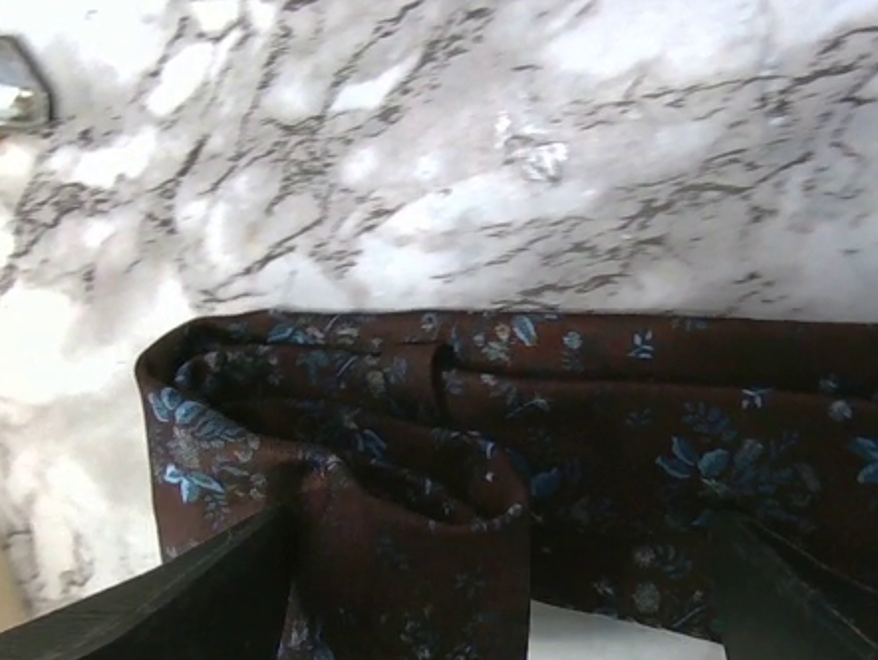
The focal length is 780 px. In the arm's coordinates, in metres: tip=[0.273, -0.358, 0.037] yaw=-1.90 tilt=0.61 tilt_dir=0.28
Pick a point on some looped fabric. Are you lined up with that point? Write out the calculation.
Looped fabric: at (475, 464)
Going straight down, the gripper lands at: (501, 528)
Error right in the picture ~ -0.005 m
Error up in the picture ~ 0.013 m
Picture right, in the arm's axes = (cos(yaw), sin(yaw)) = (cos(-1.90), sin(-1.90)) = (-0.323, -0.946)
Picture up, in the arm's axes = (-sin(yaw), cos(yaw)) = (0.946, -0.323)
Move = error right * picture right + error up * picture up = -0.005 * (-0.323, -0.946) + 0.013 * (0.946, -0.323) = (0.014, 0.001) m
New position = tip + move = (0.273, -0.358) + (0.014, 0.001) = (0.287, -0.357) m
Length of the move = sqrt(0.014**2 + 0.001**2) = 0.014 m
Lined up (within 0.02 m)? 0.014 < 0.02, so yes
